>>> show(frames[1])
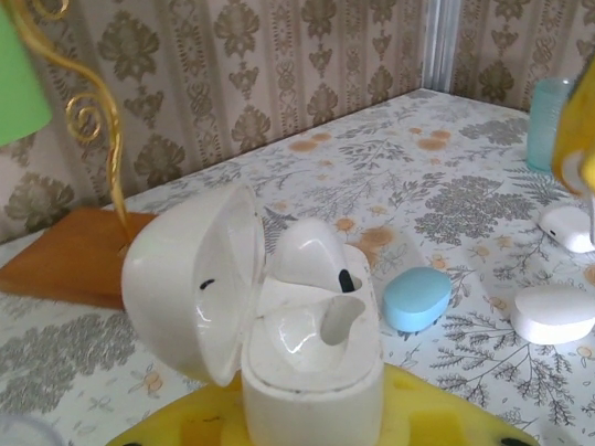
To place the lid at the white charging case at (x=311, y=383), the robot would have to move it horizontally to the right in the image.
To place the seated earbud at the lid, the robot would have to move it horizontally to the left in the image.
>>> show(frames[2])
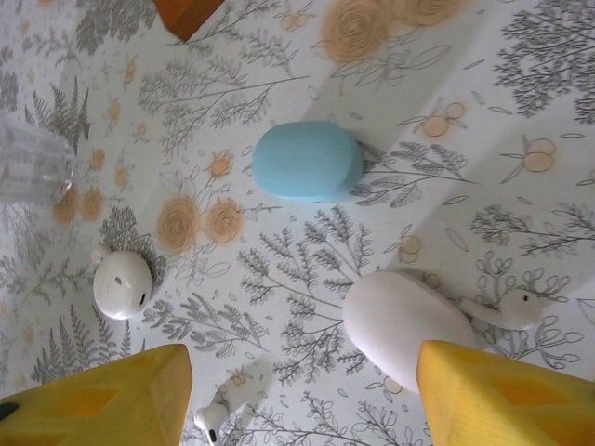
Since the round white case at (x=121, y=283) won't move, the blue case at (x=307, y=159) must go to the left in the image to meet it.
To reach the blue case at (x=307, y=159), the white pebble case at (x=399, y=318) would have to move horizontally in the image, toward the left.
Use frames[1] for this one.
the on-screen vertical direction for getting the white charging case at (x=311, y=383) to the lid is up
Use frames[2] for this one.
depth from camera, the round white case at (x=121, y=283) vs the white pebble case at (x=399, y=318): farther
